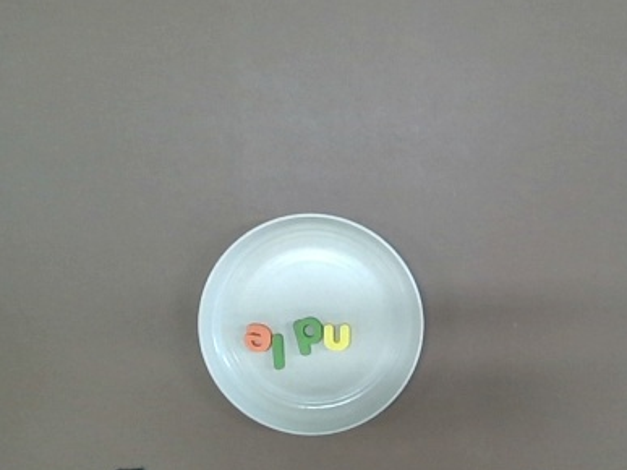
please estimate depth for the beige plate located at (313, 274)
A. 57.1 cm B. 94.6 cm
A.
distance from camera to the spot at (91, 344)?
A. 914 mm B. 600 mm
B.
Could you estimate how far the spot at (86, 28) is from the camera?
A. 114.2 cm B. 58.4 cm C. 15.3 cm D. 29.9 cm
B.
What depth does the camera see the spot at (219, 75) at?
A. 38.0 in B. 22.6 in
B.
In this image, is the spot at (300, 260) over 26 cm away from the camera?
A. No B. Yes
B.
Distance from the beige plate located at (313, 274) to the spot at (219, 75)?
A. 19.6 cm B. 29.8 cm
A.
